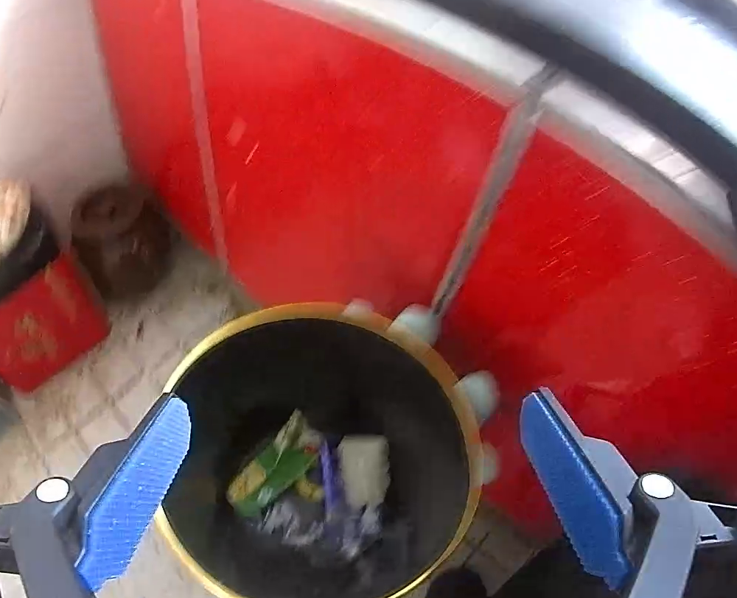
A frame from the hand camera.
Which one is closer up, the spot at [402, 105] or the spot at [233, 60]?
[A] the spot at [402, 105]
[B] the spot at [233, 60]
[A]
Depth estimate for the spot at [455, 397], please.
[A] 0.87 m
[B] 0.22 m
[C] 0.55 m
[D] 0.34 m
[D]
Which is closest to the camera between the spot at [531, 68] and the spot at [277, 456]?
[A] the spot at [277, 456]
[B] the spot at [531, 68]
[B]
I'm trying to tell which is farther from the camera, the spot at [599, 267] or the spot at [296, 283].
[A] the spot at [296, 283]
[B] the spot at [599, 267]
[A]
